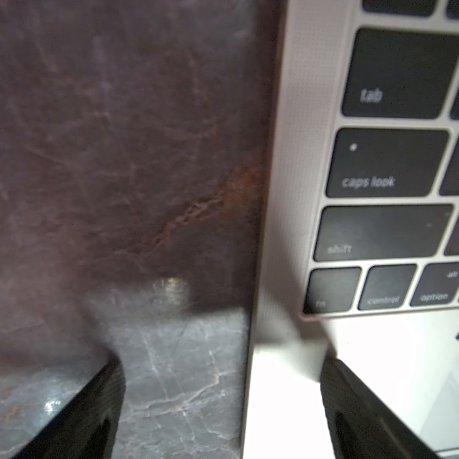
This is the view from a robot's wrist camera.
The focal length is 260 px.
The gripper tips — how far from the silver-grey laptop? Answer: Approximately 0.077m.
